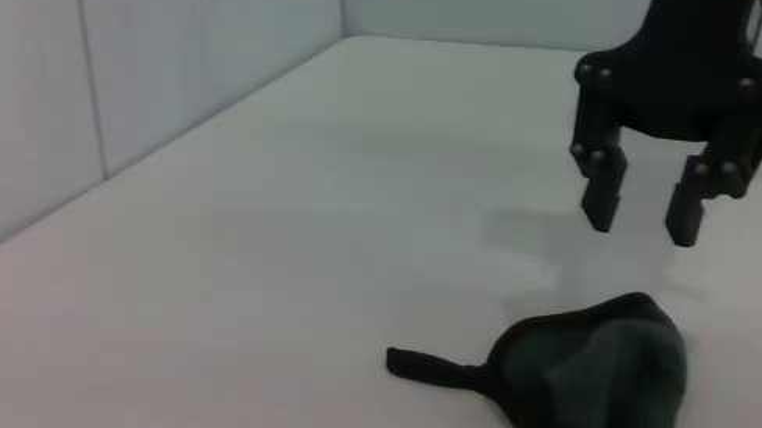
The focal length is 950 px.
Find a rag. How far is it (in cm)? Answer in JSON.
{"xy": [587, 377], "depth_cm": 38.7}
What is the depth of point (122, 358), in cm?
45.0
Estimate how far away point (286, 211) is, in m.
0.595
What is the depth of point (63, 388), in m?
0.430
